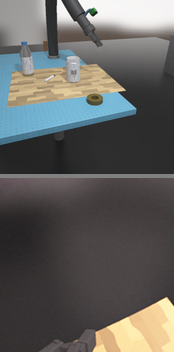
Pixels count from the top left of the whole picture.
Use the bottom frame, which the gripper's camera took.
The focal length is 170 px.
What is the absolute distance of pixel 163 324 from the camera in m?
0.31

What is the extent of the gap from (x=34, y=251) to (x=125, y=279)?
900mm

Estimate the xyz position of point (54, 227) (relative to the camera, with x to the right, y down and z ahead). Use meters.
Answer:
(-0.378, -0.402, 1.808)

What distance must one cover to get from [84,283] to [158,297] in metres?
0.60

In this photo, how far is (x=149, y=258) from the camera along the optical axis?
146.8 centimetres

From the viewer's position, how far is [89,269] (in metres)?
1.42

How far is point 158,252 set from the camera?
4.956 feet

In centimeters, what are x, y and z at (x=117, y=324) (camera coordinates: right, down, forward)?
(5.7, 12.2, 32.2)

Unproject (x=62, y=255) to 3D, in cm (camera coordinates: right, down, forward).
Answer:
(-22.8, -8.2, 153.3)

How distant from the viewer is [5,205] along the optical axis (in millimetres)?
2240

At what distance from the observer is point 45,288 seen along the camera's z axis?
1316mm

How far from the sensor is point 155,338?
0.29m

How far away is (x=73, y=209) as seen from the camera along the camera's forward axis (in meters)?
2.04

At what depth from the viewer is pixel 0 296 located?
128.9 cm
